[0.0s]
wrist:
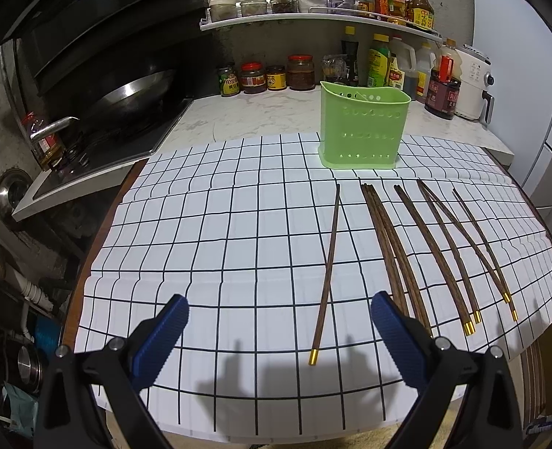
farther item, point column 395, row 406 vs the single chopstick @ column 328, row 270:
the single chopstick @ column 328, row 270
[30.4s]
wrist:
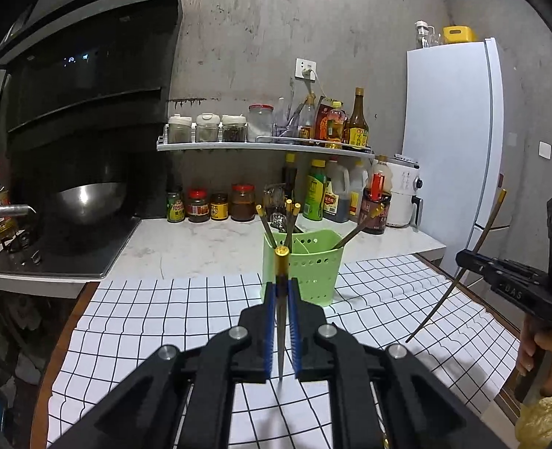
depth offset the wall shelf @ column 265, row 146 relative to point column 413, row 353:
0.407 metres
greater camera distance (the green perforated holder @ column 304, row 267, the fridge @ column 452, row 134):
the fridge
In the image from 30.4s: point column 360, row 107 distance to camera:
0.769 metres
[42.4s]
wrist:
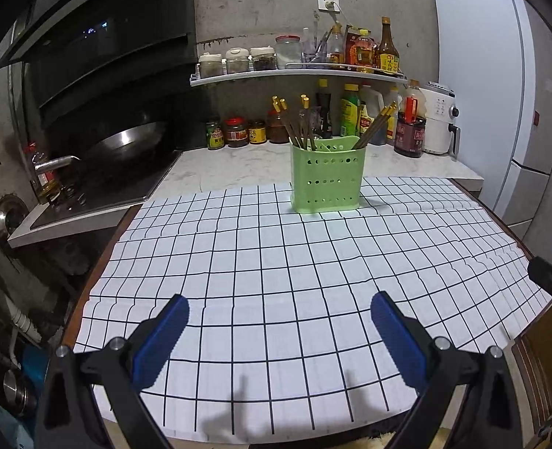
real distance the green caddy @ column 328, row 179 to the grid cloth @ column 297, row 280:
0.199 metres
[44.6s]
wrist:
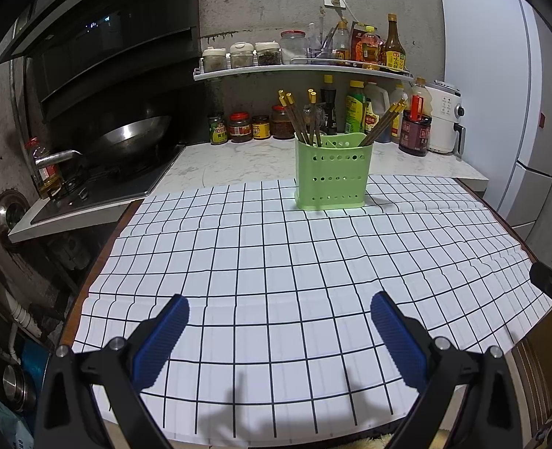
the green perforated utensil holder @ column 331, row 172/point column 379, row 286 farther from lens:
the green perforated utensil holder @ column 331, row 172
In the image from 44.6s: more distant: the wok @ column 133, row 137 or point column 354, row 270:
the wok @ column 133, row 137
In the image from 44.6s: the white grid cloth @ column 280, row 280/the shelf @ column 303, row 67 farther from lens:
the shelf
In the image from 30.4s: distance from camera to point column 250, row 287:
0.468 metres
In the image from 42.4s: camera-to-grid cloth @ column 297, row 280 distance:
0.308 metres
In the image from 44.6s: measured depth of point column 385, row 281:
0.286 metres
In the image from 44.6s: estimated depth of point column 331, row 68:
0.614 metres
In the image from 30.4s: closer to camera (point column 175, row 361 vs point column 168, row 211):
point column 175, row 361
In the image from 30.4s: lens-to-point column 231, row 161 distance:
0.818 metres
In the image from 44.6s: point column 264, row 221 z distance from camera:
0.409 metres
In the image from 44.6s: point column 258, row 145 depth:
0.786 metres
